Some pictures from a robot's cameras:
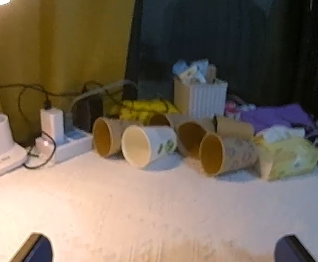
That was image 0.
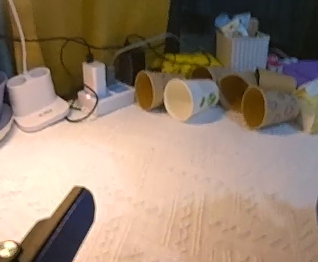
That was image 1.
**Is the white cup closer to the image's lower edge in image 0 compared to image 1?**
Yes.

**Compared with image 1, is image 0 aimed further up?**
Yes.

